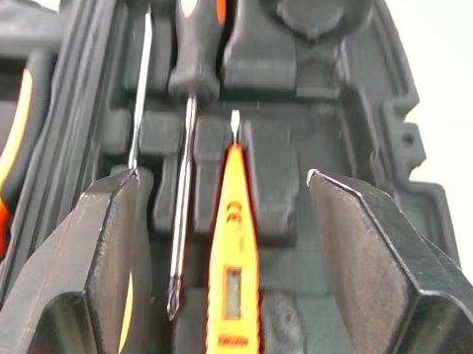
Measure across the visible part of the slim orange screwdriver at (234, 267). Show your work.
Actual span ≈ 1.7 cm
Opposite edges: (209, 267), (258, 267)
Apparent span = 258 − 209 = 49 px
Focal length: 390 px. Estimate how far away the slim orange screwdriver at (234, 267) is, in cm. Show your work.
Distance from the camera = focal length × actual span / apparent span = 390 × 1.7 / 49 = 13.5 cm
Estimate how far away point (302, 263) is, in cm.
13.9
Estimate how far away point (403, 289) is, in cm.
6.3
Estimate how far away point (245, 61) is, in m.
0.180
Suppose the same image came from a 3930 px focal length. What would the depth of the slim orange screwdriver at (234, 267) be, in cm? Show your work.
Distance from the camera = focal length × actual span / apparent span = 3930 × 1.7 / 49 = 136.3 cm
